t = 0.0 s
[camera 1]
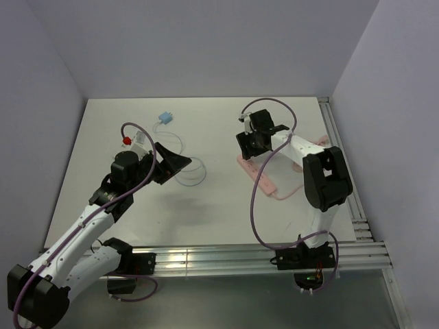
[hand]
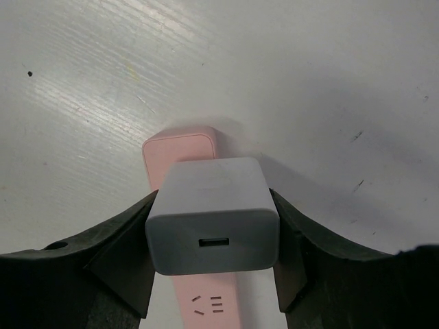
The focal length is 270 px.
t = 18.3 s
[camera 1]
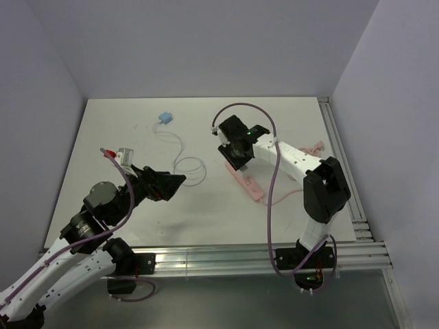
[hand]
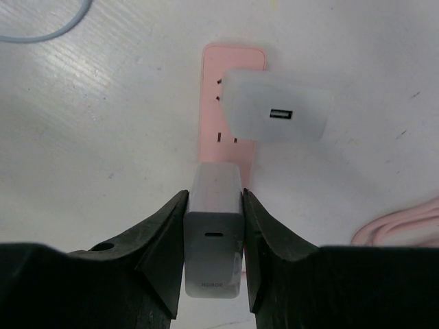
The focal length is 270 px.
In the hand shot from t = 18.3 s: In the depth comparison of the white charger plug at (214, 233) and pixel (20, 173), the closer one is the white charger plug at (214, 233).
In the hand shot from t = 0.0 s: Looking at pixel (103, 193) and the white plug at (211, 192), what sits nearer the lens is the white plug at (211, 192).
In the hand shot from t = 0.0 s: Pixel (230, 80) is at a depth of 0.171 m.
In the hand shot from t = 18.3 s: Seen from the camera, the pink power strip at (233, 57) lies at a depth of 0.180 m.
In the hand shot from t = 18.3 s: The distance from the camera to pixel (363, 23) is 0.204 m.
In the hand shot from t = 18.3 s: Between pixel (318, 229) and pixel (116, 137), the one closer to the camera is pixel (116, 137).
